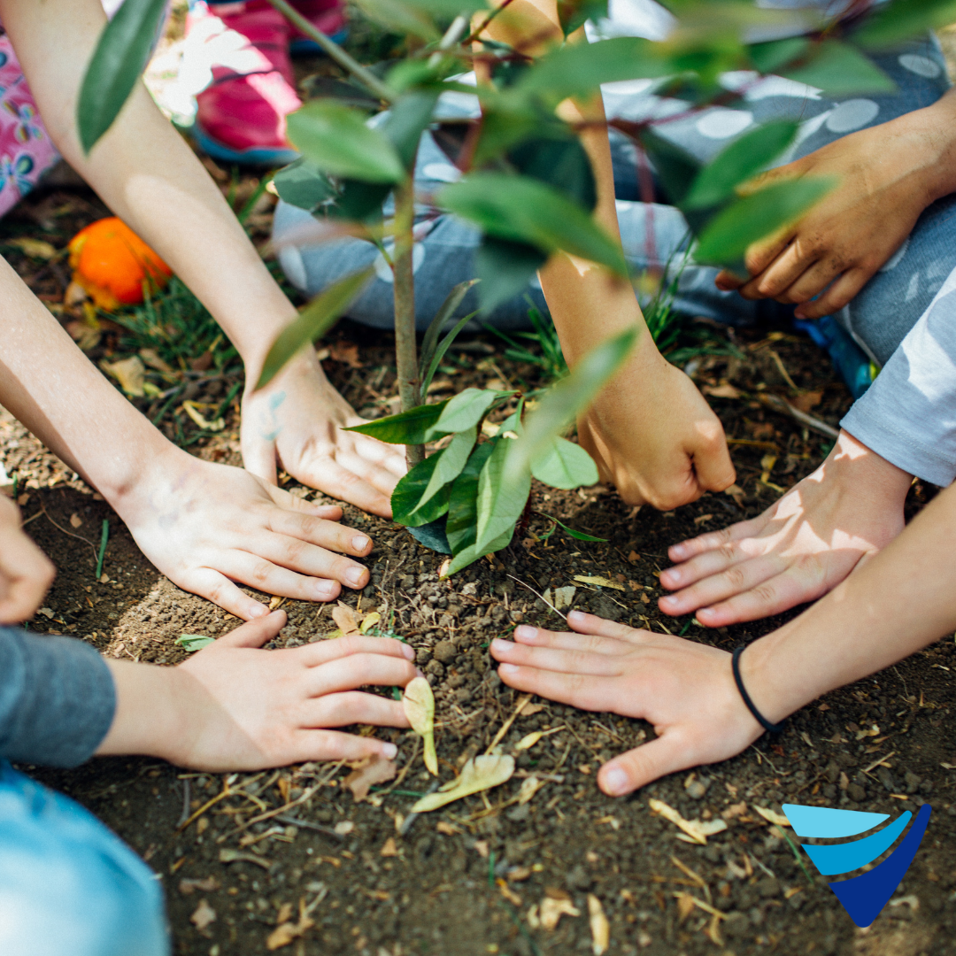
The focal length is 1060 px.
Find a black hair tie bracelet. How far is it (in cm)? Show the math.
Location: (748, 696)
Endpoints: (733, 649), (771, 732)
Span in pixels = √((771 - 733)² + (732 - 649)²) = 91 px
True span ≈ 5.1 cm
Distance = focal length × true span / span in pixels = 1060 × 5.1 / 91 = 59.4 cm
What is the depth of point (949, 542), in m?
0.564
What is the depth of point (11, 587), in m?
0.515
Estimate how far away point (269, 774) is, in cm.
58.8
